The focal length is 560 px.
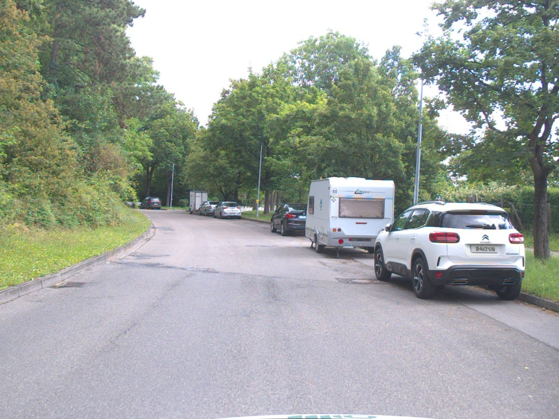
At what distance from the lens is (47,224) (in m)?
16.3

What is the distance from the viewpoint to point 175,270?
44.7 feet

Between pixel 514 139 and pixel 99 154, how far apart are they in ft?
55.2

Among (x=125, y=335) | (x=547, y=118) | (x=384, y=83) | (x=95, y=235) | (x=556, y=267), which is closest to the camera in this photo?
(x=125, y=335)

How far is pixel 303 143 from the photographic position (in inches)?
1292

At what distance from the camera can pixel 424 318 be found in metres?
8.08

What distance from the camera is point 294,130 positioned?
38115 millimetres

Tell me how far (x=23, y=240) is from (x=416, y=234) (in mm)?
8833

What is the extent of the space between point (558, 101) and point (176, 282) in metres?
11.4

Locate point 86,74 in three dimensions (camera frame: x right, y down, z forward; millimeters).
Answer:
(-9449, -6336, 28059)

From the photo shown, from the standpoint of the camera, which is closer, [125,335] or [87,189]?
[125,335]

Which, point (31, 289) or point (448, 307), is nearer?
point (448, 307)

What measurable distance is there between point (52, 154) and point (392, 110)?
15461mm

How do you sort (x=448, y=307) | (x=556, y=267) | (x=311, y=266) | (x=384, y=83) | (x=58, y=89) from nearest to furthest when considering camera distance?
(x=448, y=307)
(x=556, y=267)
(x=311, y=266)
(x=58, y=89)
(x=384, y=83)

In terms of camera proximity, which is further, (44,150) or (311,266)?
(44,150)

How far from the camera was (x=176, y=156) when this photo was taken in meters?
78.2

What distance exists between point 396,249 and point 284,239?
581 inches

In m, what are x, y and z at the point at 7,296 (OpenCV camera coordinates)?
(-4.17, 1.28, 8.85)

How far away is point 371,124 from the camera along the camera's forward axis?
2665 centimetres

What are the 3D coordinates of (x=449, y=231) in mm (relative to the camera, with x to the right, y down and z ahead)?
(2897, 358, 9509)

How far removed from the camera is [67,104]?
26.3 metres

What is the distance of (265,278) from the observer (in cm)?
1238

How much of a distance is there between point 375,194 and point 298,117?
18.9 meters
